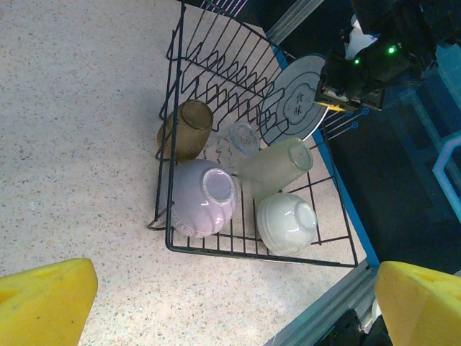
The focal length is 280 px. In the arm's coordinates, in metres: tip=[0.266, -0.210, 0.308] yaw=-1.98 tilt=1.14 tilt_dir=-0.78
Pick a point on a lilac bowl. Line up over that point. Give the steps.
Lilac bowl: at (203, 198)
Spot straight below the gripper: (65, 315)
Error right in the picture ≈ 0.107 m
Error up in the picture ≈ 0.136 m
Picture right, in the arm's axes = (cos(yaw), sin(yaw)) = (cos(-1.98), sin(-1.98)) = (-0.398, -0.917)
Picture up, in the arm's axes = (-sin(yaw), cos(yaw)) = (0.917, -0.398)
Move = error right × picture right + error up × picture up = 0.107 × (-0.398, -0.917) + 0.136 × (0.917, -0.398) = (0.082, -0.152) m
Target = tip + move = (0.266, -0.210) + (0.082, -0.152) = (0.348, -0.362) m
Distance to move = √(0.082² + (-0.152)²) = 0.173 m
Lined up before the move (within 0.02 m)? 0.173 ≥ 0.02, so no
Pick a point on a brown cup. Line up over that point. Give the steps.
Brown cup: at (186, 129)
Spot straight below the gripper: (65, 315)
Error right in the picture ≈ 0.069 m
Error up in the picture ≈ 0.225 m
Picture right, in the arm's axes = (cos(yaw), sin(yaw)) = (cos(-1.98), sin(-1.98)) = (-0.398, -0.917)
Picture up, in the arm's axes = (-sin(yaw), cos(yaw)) = (0.917, -0.398)
Move = error right × picture right + error up × picture up = 0.069 × (-0.398, -0.917) + 0.225 × (0.917, -0.398) = (0.179, -0.153) m
Target = tip + move = (0.266, -0.210) + (0.179, -0.153) = (0.445, -0.363) m
Distance to move = √(0.179² + (-0.153)²) = 0.235 m
Lined up before the move (within 0.02 m)? 0.235 ≥ 0.02, so no
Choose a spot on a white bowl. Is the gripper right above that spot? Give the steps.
White bowl: at (287, 223)
Spot straight below the gripper: (65, 315)
Error right in the picture ≈ 0.270 m
Error up in the picture ≈ 0.142 m
Picture right, in the arm's axes = (cos(yaw), sin(yaw)) = (cos(-1.98), sin(-1.98)) = (-0.398, -0.917)
Picture up, in the arm's axes = (-sin(yaw), cos(yaw)) = (0.917, -0.398)
Move = error right × picture right + error up × picture up = 0.270 × (-0.398, -0.917) + 0.142 × (0.917, -0.398) = (0.023, -0.304) m
Target = tip + move = (0.266, -0.210) + (0.023, -0.304) = (0.289, -0.514) m
Distance to move = √(0.023² + (-0.304)²) = 0.305 m
Lined up (within 0.02 m)? 0.305 ≥ 0.02, so no
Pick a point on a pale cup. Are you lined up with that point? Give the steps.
Pale cup: at (275, 164)
Spot straight below the gripper: (65, 315)
Error right in the picture ≈ 0.215 m
Error up in the picture ≈ 0.214 m
Picture right, in the arm's axes = (cos(yaw), sin(yaw)) = (cos(-1.98), sin(-1.98)) = (-0.398, -0.917)
Picture up, in the arm's axes = (-sin(yaw), cos(yaw)) = (0.917, -0.398)
Move = error right × picture right + error up × picture up = 0.215 × (-0.398, -0.917) + 0.214 × (0.917, -0.398) = (0.111, -0.282) m
Target = tip + move = (0.266, -0.210) + (0.111, -0.282) = (0.377, -0.492) m
Distance to move = √(0.111² + (-0.282)²) = 0.303 m
Lined up (within 0.02 m)? 0.303 ≥ 0.02, so no
